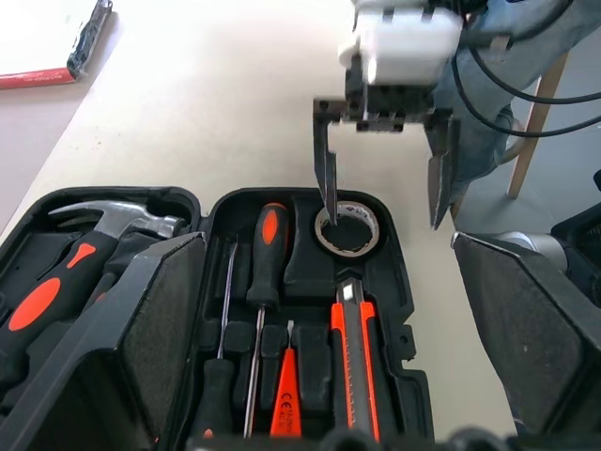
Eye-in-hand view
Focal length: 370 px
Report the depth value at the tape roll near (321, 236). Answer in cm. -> ~25.9 centimeters
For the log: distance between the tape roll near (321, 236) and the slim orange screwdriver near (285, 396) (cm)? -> ~10.6 centimeters
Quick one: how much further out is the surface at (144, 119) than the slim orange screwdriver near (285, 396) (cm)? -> ~18.4 centimeters
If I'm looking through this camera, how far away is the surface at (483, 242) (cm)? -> ~9.0 centimeters
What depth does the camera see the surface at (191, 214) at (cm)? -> ~26.9 centimeters
